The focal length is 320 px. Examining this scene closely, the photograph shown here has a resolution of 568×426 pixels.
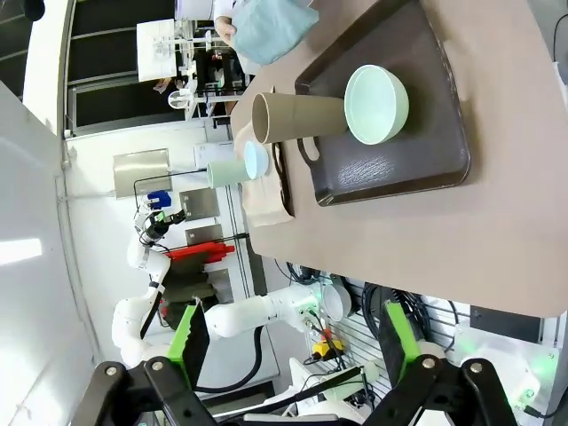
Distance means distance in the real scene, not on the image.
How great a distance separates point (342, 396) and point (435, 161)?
0.727 meters

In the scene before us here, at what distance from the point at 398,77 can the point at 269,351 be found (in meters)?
4.757

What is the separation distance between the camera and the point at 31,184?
8.885 ft

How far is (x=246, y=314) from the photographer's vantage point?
41.20 inches

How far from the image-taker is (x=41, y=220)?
2941 millimetres

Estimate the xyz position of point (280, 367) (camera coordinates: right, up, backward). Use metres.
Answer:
(-0.065, -2.226, -4.485)

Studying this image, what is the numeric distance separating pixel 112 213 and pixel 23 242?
167.4 centimetres

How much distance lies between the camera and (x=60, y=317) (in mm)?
3088

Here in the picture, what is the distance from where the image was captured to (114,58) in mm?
3849

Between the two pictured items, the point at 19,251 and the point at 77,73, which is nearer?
the point at 19,251

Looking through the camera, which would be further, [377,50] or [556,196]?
[377,50]

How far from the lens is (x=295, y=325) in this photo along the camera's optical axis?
3.772 ft

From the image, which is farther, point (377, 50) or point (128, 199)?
point (128, 199)

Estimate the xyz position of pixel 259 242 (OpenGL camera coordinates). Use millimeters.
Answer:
(-97, -89, -1222)

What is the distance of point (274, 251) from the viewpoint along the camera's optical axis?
3.539ft

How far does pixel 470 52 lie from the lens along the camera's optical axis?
1.005ft

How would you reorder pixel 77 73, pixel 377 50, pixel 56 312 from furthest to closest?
pixel 77 73, pixel 56 312, pixel 377 50

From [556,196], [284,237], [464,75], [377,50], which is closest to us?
[556,196]

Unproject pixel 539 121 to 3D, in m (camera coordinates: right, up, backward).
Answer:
(0.266, 0.103, -0.251)

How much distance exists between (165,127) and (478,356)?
4.512 metres

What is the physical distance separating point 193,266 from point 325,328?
139.35 inches

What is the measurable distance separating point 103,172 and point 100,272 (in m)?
1.417

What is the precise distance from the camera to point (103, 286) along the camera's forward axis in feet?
13.428
